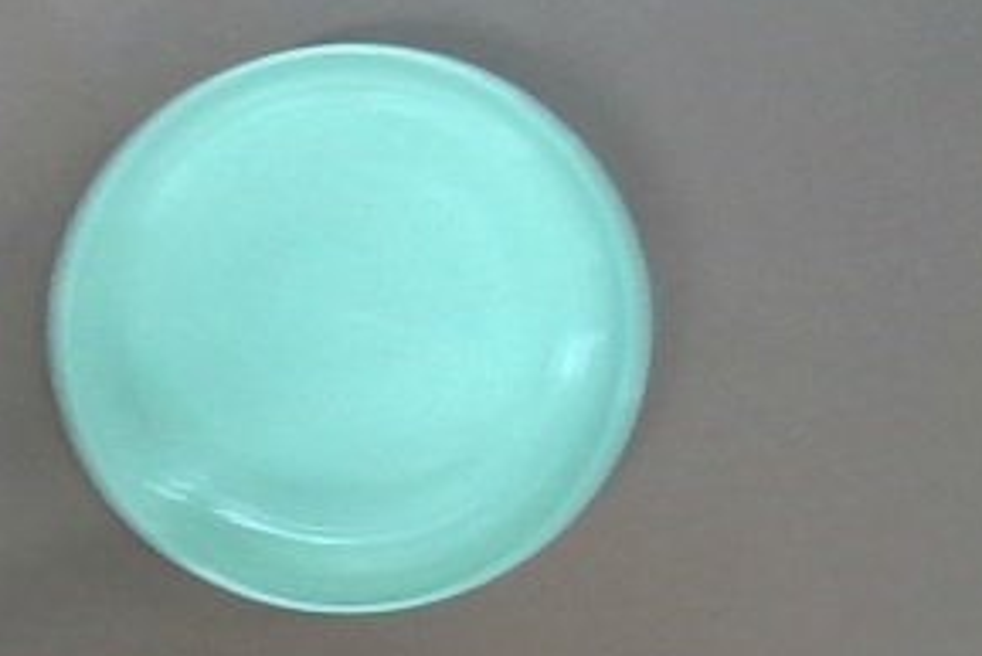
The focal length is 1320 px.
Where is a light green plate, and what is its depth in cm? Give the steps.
Location: (348, 290)
Edges: (52, 328), (647, 328)
Size in the image = 647 − 52 = 595 px
Real size ≈ 19.9 cm
Distance from the camera = focal length × real size / size in the image = 1320 × 19.9 / 595 = 44.1 cm
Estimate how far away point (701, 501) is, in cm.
48.6
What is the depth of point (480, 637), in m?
0.502
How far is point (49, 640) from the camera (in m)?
0.502
